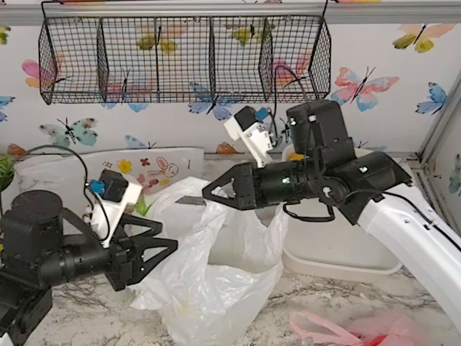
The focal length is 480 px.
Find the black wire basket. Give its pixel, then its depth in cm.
(106, 50), 99.8 cm
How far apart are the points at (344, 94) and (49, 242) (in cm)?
85.9
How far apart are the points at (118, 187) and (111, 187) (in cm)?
1.4
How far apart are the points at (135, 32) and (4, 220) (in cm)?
57.7
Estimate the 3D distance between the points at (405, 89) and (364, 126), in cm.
12.0
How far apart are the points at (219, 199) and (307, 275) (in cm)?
40.1
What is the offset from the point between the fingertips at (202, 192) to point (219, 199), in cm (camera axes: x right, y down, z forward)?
2.4, 1.0, -2.8
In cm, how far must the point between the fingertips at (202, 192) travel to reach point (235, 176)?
6.8
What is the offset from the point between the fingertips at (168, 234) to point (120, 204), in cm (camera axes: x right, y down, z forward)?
-5.8, -4.4, -8.5
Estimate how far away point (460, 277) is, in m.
0.480
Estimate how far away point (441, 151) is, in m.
1.214
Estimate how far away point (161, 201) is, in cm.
76.7
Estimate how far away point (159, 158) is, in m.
1.164
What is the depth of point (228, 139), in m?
0.701
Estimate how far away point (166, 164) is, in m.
1.160
